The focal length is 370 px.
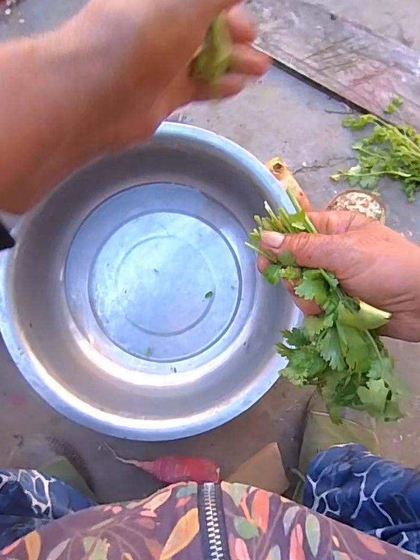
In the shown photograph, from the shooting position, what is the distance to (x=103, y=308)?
1.646 feet

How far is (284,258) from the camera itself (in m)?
0.248

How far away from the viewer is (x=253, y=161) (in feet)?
1.354

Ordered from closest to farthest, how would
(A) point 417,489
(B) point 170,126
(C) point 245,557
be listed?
(C) point 245,557 → (A) point 417,489 → (B) point 170,126

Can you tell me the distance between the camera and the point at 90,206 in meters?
0.481

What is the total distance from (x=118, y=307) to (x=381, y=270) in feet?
1.202

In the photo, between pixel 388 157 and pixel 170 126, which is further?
pixel 388 157

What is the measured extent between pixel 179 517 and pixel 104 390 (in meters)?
0.276

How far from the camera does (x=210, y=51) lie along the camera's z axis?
236 millimetres

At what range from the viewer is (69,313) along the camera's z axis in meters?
0.477

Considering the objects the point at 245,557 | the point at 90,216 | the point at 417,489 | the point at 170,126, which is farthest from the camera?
the point at 90,216

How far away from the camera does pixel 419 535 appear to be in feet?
0.744

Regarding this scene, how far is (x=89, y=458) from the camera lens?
0.493 metres

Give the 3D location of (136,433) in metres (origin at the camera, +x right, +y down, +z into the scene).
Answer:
(-0.078, 0.164, 0.392)

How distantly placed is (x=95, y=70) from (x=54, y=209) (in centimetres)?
32.3

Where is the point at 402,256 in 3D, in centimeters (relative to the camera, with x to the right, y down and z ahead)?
(11.2, -1.4, 21.6)

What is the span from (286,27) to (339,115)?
0.154 meters

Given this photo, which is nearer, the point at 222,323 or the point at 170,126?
the point at 170,126

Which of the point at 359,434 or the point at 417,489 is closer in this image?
the point at 417,489

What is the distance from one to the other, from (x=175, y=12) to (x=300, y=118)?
1.376 feet

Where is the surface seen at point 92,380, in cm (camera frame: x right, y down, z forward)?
(-14.2, 12.2, 44.8)

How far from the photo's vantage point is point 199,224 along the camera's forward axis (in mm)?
506

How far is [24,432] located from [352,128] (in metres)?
0.614
